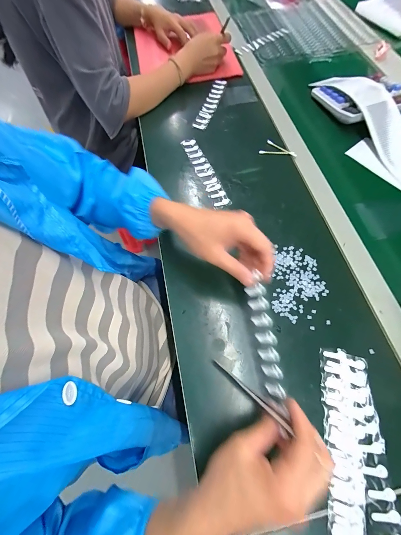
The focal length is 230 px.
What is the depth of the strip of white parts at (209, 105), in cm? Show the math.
Edge pixels: (223, 80), (198, 129)
True span across the view ≈ 13.6 cm
Span in the image = √((223 − 198)² + (129 − 80)²) = 55 px
Distance = focal length × true span ÷ span in the image = 230 × 13.6 ÷ 55 = 56.9 cm
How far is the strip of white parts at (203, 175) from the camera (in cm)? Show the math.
Edge pixels: (183, 140), (220, 209)
True span across the view ≈ 16.1 cm
Span in the image = √((220 − 183)² + (209 − 140)²) = 78 px
Distance = focal length × true span ÷ span in the image = 230 × 16.1 ÷ 78 = 47.5 cm
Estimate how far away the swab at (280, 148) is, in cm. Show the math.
Edge pixels: (266, 142), (296, 156)
True span across the view ≈ 7.0 cm
Span in the image = √((296 − 266)² + (156 − 142)²) = 33 px
Distance = focal length × true span ÷ span in the image = 230 × 7.0 ÷ 33 = 48.8 cm
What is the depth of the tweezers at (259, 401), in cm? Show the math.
Edge pixels: (213, 360), (292, 437)
True span across the view ≈ 12.9 cm
Span in the image = √((292 − 213)² + (437 − 360)²) = 110 px
Distance = focal length × true span ÷ span in the image = 230 × 12.9 ÷ 110 = 27.0 cm
